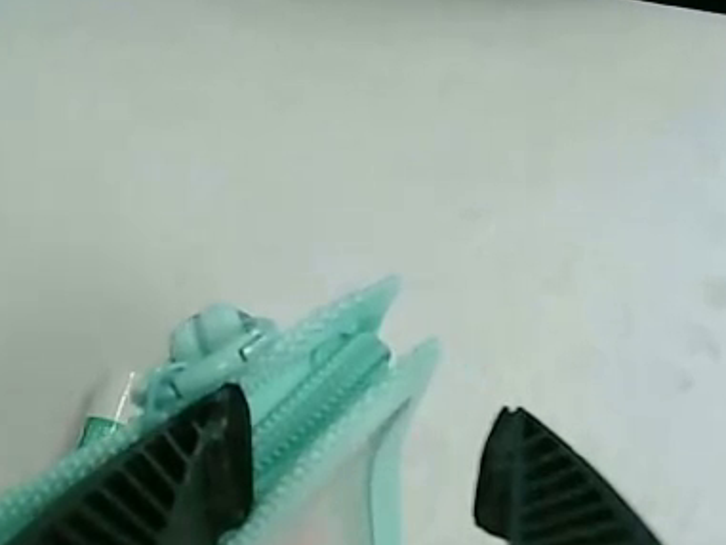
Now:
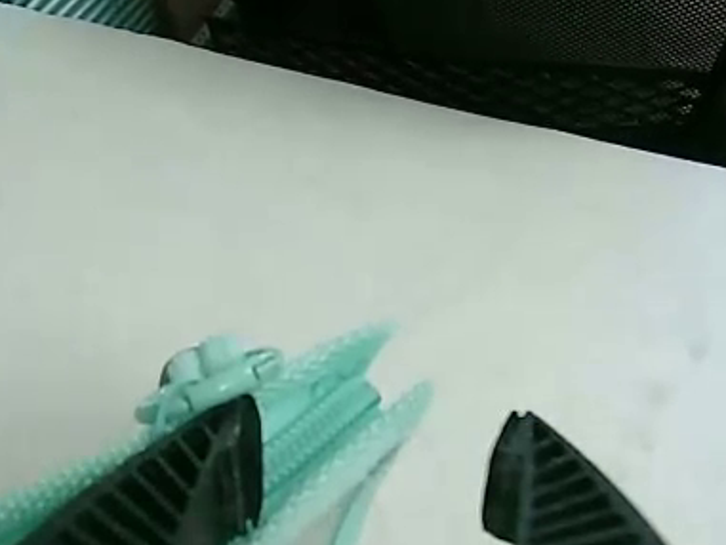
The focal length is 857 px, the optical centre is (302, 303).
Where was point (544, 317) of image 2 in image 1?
[581, 219]
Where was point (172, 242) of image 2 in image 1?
[185, 153]
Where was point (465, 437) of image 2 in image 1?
[497, 351]
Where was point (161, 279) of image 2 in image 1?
[176, 194]
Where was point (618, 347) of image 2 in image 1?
[660, 249]
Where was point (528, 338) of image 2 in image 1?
[564, 243]
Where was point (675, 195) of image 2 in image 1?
out of view
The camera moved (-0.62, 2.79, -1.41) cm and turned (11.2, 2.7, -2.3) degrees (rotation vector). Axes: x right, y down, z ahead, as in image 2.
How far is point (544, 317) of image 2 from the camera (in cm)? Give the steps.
In image 1: (581, 219)
Lens distortion: small
With the camera's turn undone = (581, 219) rotated by (-11.2, -2.7, 2.3) degrees = (537, 397)
Shift in y = 397 − 317 = 80 px
Pixels from centre = 397 − 303 = 94 px
Depth = (focal length × move down − pixels from centre × move ahead) ÷ shift = (857 × 2.79 − 94 × (-1.41)) ÷ 80 = (2391.03 − (-132.54)) ÷ 80 = 2523.57 ÷ 80 = 31.5 cm
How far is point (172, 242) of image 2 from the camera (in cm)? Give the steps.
In image 1: (185, 153)
Lens distortion: small
With the camera's turn undone = (185, 153) rotated by (-11.2, -2.7, 2.3) degrees = (148, 316)
Shift in y = 316 − 242 = 74 px
Pixels from centre = 316 − 303 = 13 px
Depth = (focal length × move down − pixels from centre × move ahead) ÷ shift = (857 × 2.79 − 13 × (-1.41)) ÷ 74 = (2391.03 − (-18.33)) ÷ 74 = 2409.36 ÷ 74 = 32.6 cm
